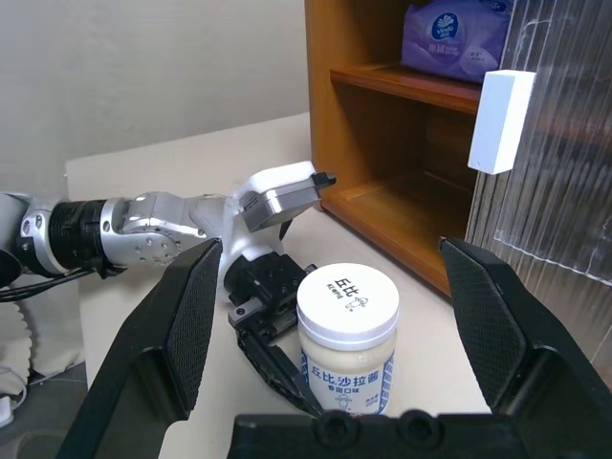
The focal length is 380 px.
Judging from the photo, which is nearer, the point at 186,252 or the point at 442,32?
the point at 186,252

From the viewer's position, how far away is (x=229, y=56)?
35.11 inches

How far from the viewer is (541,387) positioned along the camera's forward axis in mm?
69

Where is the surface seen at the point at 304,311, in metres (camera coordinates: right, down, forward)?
(0.002, 0.043, 0.194)

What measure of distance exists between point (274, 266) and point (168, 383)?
0.189m

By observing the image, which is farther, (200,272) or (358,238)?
(358,238)

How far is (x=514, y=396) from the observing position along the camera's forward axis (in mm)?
73

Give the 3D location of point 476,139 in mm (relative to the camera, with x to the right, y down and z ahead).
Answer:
(105, -53, 223)

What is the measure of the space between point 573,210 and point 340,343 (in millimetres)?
154

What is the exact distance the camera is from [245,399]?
25.9cm

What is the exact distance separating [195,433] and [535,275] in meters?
0.246

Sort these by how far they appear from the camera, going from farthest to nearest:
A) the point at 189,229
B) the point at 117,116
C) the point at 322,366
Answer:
the point at 117,116, the point at 189,229, the point at 322,366

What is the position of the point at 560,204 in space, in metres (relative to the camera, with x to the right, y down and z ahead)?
(0.151, -0.014, 0.217)

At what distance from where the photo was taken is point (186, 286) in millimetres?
82

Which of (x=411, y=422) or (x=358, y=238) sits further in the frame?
(x=358, y=238)

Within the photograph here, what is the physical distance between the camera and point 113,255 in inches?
11.64

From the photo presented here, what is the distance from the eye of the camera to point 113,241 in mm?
289

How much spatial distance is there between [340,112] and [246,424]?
36.9 cm

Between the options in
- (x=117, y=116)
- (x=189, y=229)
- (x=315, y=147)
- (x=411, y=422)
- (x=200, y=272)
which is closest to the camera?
(x=411, y=422)

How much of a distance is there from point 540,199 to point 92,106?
88.6 cm

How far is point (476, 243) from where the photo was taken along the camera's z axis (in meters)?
0.278

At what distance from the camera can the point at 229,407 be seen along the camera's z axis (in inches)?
10.04

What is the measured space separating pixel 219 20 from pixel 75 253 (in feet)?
2.433
